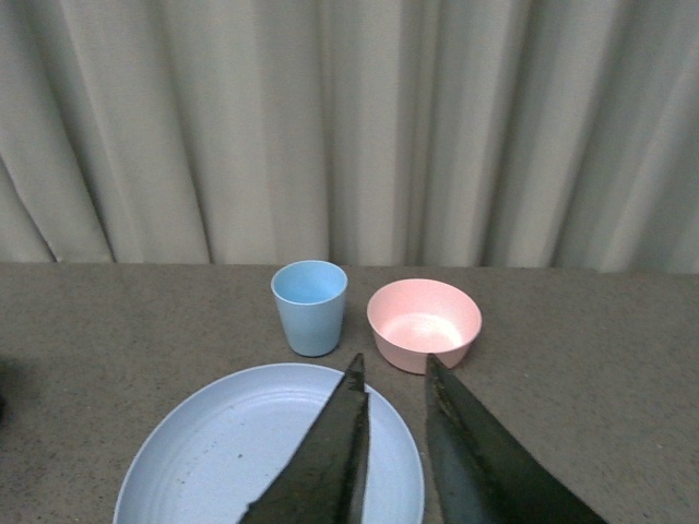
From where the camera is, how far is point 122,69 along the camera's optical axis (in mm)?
466

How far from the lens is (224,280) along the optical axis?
1.964 feet

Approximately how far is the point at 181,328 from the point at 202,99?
0.274 m

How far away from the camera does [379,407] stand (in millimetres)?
381

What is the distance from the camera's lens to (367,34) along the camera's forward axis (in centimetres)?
47.2

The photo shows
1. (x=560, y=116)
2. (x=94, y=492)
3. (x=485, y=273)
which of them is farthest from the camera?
(x=485, y=273)

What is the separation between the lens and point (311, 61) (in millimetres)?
485

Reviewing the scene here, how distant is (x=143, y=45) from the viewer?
461 millimetres

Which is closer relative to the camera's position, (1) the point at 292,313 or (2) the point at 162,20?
(1) the point at 292,313

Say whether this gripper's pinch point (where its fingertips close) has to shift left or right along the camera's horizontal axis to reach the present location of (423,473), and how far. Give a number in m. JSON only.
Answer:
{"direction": "right", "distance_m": 0.052}

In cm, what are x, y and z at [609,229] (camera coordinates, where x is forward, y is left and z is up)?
(59.3, -35.7, 5.2)

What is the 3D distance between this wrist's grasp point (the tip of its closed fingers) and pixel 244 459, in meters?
0.312

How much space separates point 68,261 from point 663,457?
756 mm

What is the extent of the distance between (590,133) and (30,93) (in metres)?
0.668

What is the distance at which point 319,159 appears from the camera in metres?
0.549

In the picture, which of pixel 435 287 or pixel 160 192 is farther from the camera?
pixel 160 192

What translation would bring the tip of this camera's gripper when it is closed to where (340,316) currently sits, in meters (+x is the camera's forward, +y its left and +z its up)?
(0.351, 0.018, -0.028)

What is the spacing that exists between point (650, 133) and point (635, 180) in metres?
0.059

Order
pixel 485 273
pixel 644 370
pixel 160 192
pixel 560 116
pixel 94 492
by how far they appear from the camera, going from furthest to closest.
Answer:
pixel 485 273
pixel 160 192
pixel 560 116
pixel 644 370
pixel 94 492

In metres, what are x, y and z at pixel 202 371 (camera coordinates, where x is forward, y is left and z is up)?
(0.456, 0.155, -0.110)

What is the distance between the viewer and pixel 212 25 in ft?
1.521

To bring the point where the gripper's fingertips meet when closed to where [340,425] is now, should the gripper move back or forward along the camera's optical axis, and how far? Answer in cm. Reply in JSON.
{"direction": "back", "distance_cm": 2.5}

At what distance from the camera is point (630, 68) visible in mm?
507

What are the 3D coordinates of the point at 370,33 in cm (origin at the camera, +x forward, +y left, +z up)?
(47.0, -2.3, 25.4)

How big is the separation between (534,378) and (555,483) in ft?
1.385

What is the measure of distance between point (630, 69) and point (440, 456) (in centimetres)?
59.1

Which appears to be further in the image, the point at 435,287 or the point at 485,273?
the point at 485,273
